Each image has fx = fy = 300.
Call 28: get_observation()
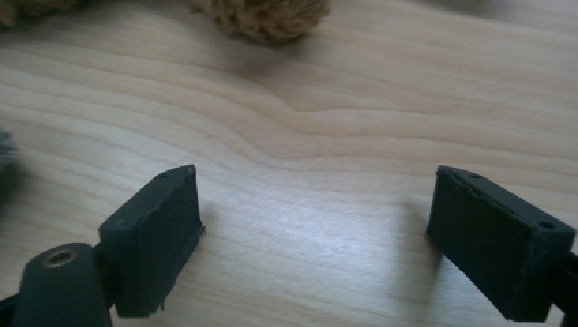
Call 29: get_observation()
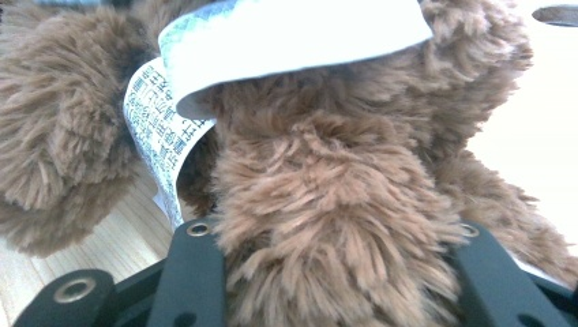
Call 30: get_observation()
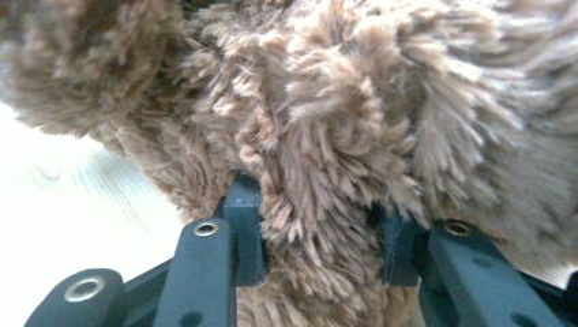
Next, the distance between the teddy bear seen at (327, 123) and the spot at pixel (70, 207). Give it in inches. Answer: ~7.9 inches
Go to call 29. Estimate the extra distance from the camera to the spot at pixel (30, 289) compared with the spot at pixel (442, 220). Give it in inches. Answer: Looks like 3.3 inches.
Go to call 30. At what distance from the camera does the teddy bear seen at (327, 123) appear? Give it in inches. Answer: It's roughly 2.9 inches from the lens.
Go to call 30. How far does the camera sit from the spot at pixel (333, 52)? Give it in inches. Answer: Looks like 2.8 inches.
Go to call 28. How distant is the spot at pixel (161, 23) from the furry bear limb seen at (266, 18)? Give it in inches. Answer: That's roughly 2.5 inches.
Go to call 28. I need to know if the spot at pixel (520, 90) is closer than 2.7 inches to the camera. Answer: Nope
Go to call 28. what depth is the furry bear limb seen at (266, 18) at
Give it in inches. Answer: Around 5.0 inches.
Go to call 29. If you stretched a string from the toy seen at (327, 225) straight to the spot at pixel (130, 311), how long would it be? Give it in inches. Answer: Approximately 1.8 inches.
